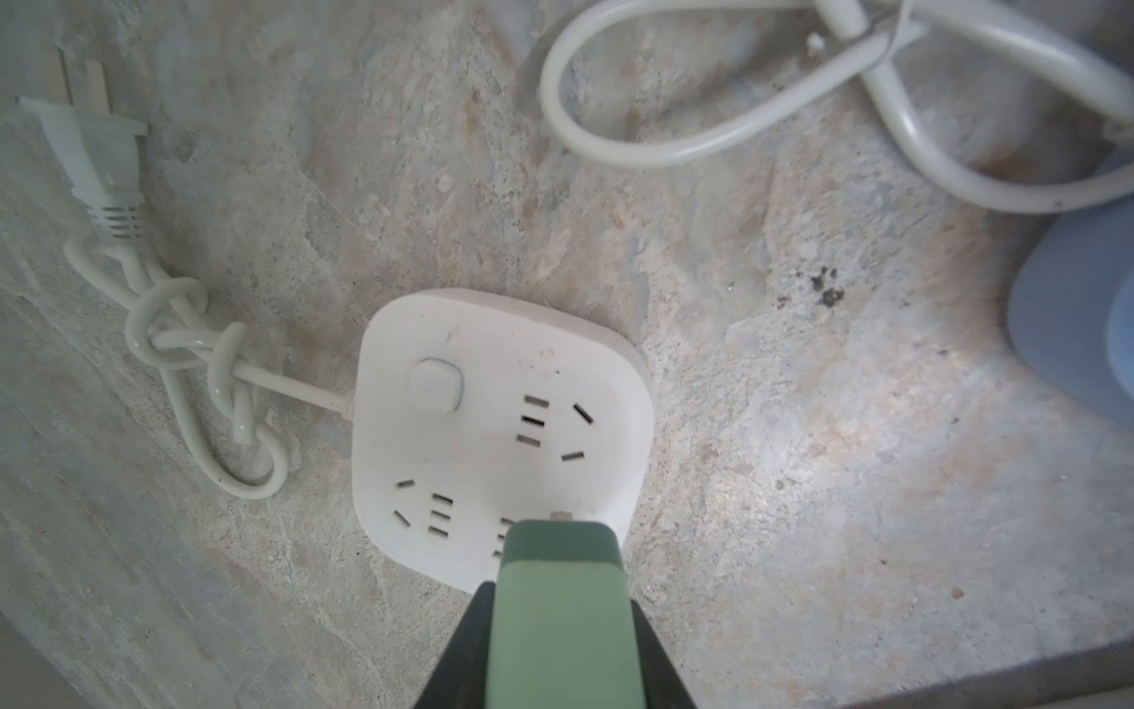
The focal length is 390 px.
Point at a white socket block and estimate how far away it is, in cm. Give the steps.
Pixel: (505, 400)
Endpoints: (354, 418), (643, 476)
Size in pixels = √((643 − 354)² + (476 − 418)²) = 295 px
True size ≈ 9.6 cm
Depth = focal length × true size / size in pixels = 390 × 9.6 / 295 = 12.7 cm
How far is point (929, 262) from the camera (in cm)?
11.4
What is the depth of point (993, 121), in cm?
10.3
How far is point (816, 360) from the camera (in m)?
0.127
